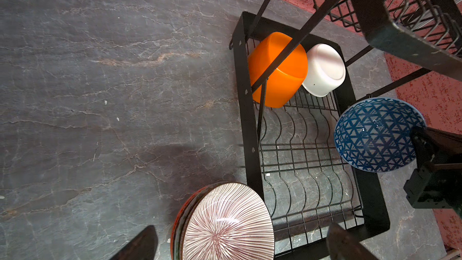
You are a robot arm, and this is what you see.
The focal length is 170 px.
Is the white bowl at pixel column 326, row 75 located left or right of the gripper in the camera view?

right

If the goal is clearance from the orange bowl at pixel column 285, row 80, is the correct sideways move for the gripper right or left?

left

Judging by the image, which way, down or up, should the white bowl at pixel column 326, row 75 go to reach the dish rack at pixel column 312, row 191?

down

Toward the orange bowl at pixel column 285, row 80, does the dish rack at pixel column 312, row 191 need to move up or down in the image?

up

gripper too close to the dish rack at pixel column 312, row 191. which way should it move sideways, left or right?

left

